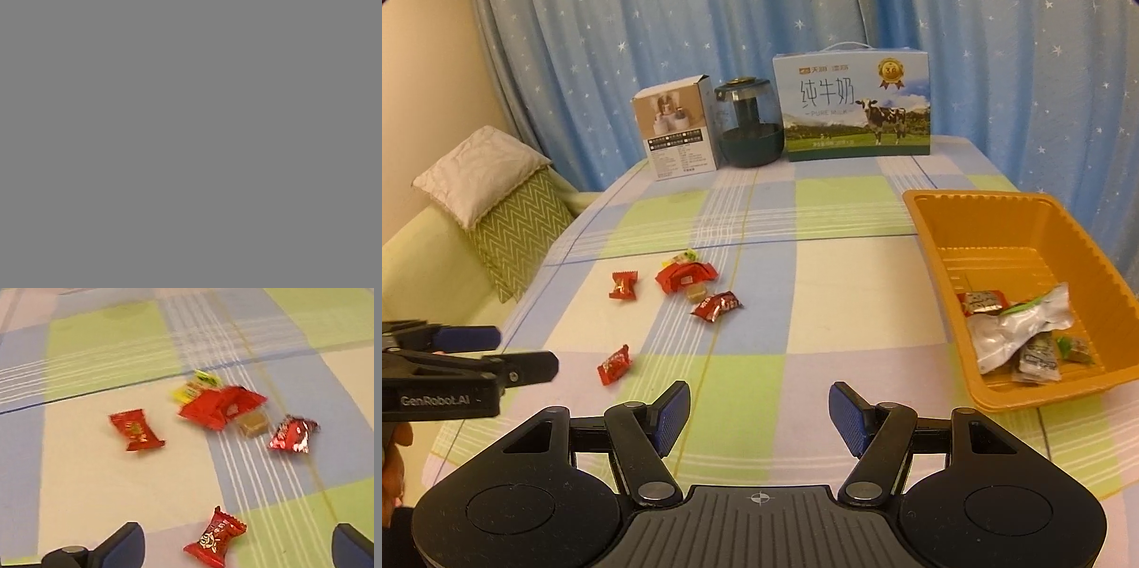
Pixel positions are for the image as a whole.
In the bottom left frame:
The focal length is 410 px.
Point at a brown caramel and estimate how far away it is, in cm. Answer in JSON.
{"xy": [253, 424], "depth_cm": 35.0}
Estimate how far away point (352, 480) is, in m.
0.320
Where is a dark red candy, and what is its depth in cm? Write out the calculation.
Pixel: (292, 435)
Edges: (276, 429), (309, 442)
Span in pixels = √((309 − 276)² + (442 − 429)²) = 35 px
Real span ≈ 3.0 cm
Distance = focal length × real span / span in pixels = 410 × 3.0 / 35 = 35.1 cm
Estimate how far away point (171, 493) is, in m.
0.311
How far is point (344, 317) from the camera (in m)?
0.498
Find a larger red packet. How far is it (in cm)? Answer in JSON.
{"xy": [221, 407], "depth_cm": 34.6}
